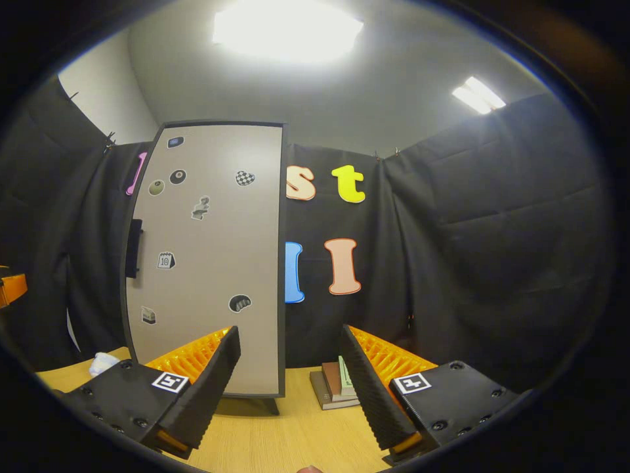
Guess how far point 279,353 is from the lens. I'd estimate 381 mm.
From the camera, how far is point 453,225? Close to 706 mm.
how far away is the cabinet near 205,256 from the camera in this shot That's 394 mm.
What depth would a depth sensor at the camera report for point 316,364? The camera is 936 mm from point 316,364.
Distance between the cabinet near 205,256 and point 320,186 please Roughly 820 mm in a straight line.
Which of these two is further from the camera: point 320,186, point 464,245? Looks like point 320,186.
